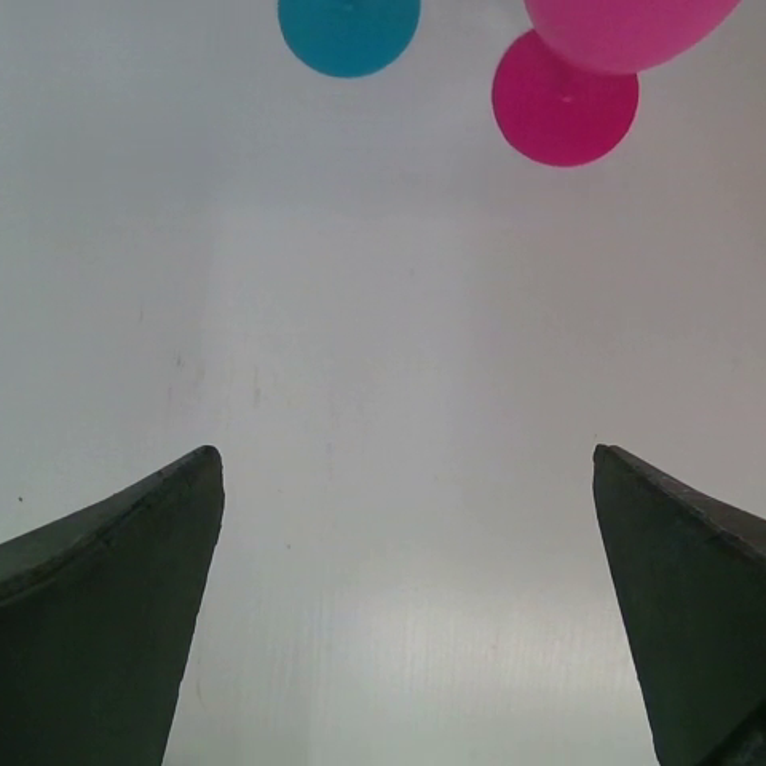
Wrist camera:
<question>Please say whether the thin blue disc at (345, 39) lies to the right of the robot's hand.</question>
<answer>no</answer>
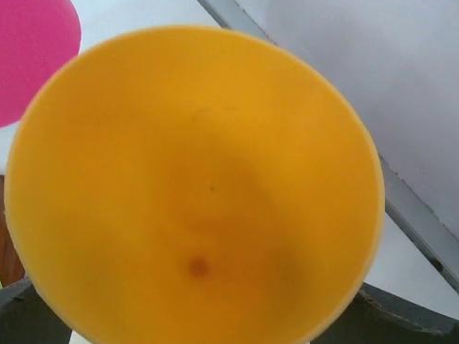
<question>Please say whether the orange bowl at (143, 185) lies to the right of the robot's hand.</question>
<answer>no</answer>
